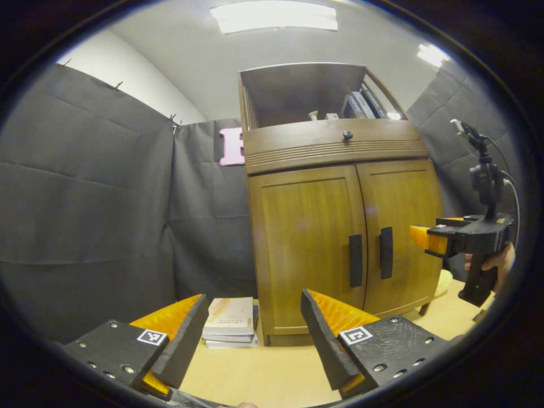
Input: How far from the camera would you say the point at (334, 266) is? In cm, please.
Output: 46 cm.
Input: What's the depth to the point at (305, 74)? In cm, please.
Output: 70 cm.
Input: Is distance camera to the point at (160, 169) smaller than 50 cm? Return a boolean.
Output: False
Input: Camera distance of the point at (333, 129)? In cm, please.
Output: 53 cm.
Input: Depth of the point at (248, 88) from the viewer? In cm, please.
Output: 78 cm.
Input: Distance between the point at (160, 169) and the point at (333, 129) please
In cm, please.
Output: 102 cm.
